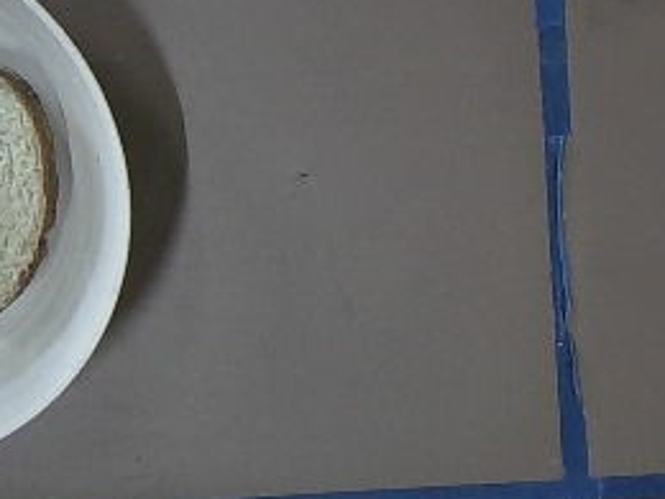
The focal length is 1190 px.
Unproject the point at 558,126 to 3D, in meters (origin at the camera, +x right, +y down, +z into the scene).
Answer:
(0.080, -0.043, 0.417)

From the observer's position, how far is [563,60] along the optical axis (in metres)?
0.410

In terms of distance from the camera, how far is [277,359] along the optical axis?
17.95 inches

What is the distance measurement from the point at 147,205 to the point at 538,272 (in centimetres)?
14.5

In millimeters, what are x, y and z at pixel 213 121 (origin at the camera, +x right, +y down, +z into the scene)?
(-43, -46, 433)

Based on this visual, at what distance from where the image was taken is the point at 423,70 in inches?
16.44

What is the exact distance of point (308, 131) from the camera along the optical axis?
0.429 m

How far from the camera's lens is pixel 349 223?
43.7 cm

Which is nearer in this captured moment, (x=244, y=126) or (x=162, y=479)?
(x=244, y=126)

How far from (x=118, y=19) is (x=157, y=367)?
13.1 cm

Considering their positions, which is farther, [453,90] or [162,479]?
[162,479]

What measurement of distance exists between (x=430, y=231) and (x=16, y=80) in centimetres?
15.6

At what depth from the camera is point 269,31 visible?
42.1 centimetres

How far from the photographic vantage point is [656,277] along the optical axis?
42.9cm

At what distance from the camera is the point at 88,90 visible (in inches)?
15.97

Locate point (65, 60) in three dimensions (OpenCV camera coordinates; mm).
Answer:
(-90, -64, 407)

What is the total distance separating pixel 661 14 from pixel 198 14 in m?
0.164

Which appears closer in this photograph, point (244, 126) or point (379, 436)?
point (244, 126)

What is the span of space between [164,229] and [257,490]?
0.351 ft

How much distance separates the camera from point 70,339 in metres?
0.440

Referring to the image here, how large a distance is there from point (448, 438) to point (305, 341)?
6.5 centimetres
